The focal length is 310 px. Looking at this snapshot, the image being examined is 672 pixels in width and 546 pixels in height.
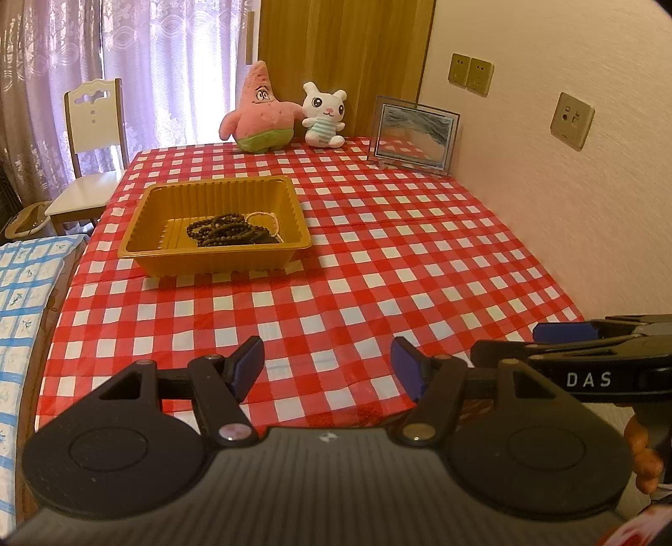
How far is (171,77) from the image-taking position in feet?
4.183

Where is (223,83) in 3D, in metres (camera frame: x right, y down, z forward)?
(-0.554, -0.969, 1.398)

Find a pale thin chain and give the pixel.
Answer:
(269, 219)

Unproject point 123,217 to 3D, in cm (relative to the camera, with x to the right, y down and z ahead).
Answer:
(-40.3, -9.6, 51.9)

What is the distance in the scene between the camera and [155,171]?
67.0 centimetres

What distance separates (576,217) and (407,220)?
1.116 feet

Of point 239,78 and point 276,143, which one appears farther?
point 239,78

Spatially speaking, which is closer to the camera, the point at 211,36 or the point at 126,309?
the point at 126,309

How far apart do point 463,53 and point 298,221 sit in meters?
0.662

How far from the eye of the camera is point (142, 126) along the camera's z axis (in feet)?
4.488

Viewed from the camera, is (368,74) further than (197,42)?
No

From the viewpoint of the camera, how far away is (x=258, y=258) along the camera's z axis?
43.3 centimetres

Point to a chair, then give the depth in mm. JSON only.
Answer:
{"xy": [95, 143], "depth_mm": 1260}

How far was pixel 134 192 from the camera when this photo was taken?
58.9cm

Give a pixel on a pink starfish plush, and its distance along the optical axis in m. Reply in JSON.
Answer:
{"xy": [263, 114], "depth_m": 0.703}

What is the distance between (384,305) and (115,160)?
1743mm

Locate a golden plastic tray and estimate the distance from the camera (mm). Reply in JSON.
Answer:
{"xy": [151, 252], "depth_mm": 367}

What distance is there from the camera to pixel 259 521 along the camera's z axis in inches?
1.46

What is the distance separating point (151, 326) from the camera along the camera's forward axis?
356 mm

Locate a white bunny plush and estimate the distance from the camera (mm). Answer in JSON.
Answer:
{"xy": [326, 116], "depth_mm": 773}

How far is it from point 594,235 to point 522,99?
321mm

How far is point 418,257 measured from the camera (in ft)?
1.684
